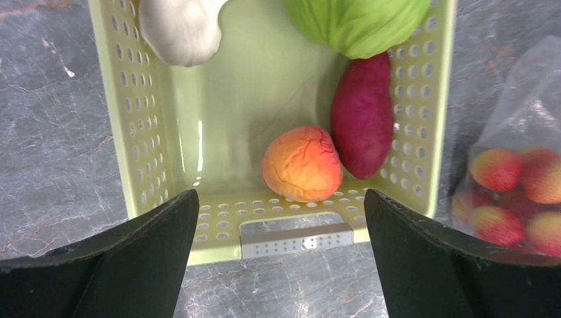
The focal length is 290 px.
Along the camera's viewing axis, the spot at <422, 46> is 20.1 centimeters out.
Along the camera's viewing axis, the spot at <208, 184> is 25.7 centimeters out.
Along the camera's viewing axis, the spot at <193, 132> is 24.4 centimeters out.
Along the camera's viewing axis, the spot at <510, 110> is 30.1 centimeters out.
Along the camera's viewing axis, the spot at <399, 167> is 23.7 centimeters out.
Along the camera's viewing axis, the spot at <458, 234> is 8.8 centimeters out.
The 3D distance between the spot at <422, 46> and the spot at <193, 132> comes to 18.9 centimeters.
